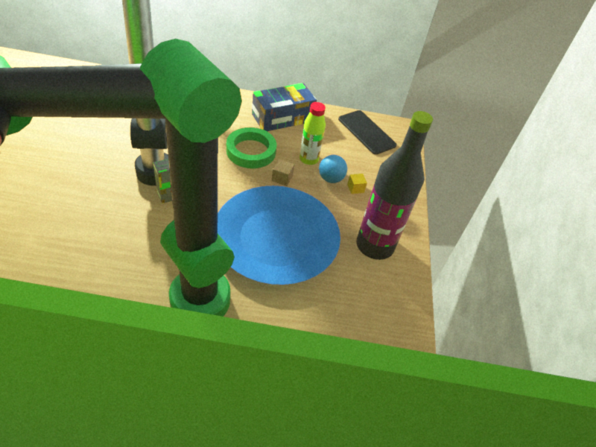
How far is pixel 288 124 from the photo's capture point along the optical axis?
45.44 inches

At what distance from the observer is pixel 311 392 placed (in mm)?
391

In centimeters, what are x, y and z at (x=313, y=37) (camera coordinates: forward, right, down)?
(147.8, 4.5, -55.3)

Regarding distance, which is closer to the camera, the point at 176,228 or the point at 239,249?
the point at 176,228

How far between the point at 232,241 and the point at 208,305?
0.519 feet

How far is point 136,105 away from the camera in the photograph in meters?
0.519

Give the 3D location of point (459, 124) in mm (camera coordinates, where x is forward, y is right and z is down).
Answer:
(2776, 901, -551)

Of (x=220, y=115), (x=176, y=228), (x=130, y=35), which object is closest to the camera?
(x=220, y=115)

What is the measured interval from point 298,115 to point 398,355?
0.864 metres

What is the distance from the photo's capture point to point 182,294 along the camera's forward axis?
790 millimetres

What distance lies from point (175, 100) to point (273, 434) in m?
0.334

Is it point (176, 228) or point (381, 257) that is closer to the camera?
point (176, 228)

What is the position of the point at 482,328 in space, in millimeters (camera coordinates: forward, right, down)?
(1261, 468, 266)

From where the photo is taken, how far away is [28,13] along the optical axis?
5.052ft

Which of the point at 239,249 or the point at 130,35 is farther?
the point at 239,249

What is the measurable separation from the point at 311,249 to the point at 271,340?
0.575 metres

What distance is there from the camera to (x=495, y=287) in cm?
122.3

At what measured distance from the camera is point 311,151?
1054 mm

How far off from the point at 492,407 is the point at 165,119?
41.2cm

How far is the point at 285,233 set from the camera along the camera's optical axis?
3.096 ft

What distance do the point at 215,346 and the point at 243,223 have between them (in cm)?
60.2

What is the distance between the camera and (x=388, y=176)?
2.608 ft

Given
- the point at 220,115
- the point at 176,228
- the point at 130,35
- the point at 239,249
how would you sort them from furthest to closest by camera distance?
the point at 239,249 → the point at 130,35 → the point at 176,228 → the point at 220,115
